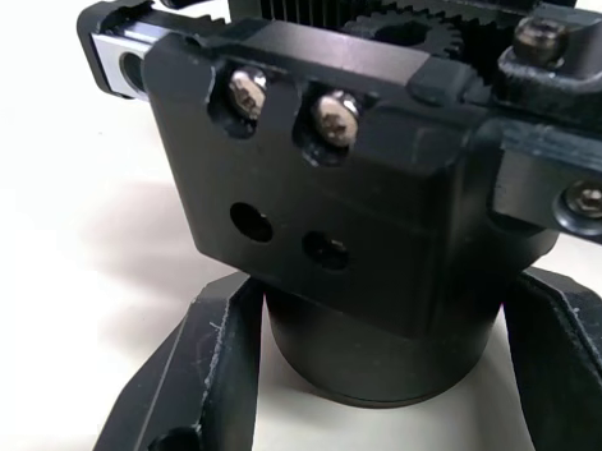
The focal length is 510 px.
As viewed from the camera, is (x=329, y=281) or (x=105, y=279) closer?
(x=329, y=281)

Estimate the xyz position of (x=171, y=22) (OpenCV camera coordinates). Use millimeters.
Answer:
(-18, -29, 74)

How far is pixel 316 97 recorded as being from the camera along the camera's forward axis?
0.058m

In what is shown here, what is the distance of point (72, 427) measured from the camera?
3.81 inches

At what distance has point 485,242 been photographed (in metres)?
0.061

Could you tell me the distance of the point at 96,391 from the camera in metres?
0.101

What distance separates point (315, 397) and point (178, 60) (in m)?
0.067

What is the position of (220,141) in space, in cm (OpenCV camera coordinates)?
(-1.0, -1.0, 6.3)

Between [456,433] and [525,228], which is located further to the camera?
[456,433]

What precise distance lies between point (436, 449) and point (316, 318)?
0.118ft

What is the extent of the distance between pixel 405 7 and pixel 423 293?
4.1 centimetres

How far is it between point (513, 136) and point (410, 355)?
3.9 centimetres

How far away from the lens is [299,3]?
7.8cm

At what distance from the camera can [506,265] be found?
0.067 metres

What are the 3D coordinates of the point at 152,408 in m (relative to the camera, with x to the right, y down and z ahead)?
(-0.018, 0.022, 0.062)

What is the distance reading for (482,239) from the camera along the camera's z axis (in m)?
0.060

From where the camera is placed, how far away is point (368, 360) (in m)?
0.082

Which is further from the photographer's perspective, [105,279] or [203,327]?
[105,279]

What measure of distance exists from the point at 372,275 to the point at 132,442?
0.034 m

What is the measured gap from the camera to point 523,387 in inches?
3.03

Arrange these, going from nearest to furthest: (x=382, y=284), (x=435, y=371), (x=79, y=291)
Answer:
(x=382, y=284) < (x=435, y=371) < (x=79, y=291)

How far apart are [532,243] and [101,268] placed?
96mm

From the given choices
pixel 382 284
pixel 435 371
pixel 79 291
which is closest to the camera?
pixel 382 284
